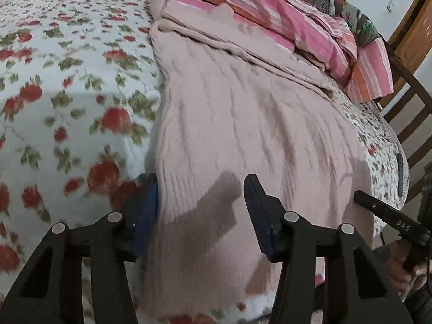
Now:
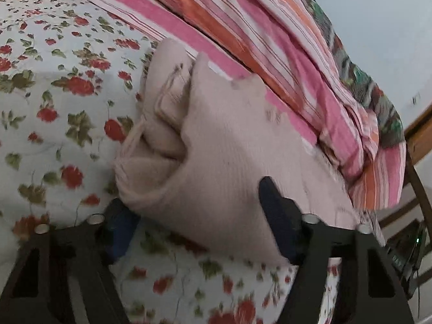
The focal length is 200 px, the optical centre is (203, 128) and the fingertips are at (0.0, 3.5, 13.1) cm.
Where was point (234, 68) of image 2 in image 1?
[206, 6]
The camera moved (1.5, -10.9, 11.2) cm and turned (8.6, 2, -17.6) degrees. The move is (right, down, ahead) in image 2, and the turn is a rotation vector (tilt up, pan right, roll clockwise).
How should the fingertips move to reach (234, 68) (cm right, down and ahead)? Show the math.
Match in image 1: (206, 6)
Lens distortion: too large to triangulate
Estimated depth ≈ 35.0 cm
Right of the camera ≈ 5.6 cm
Down from the camera ≈ -10.8 cm
Offset = (right, down, depth) - fingertips = (5.6, -10.8, 35.0) - (0.0, 3.5, 13.1) = (5.6, -14.3, 21.9) cm
Is that point where the fingertips would close? no
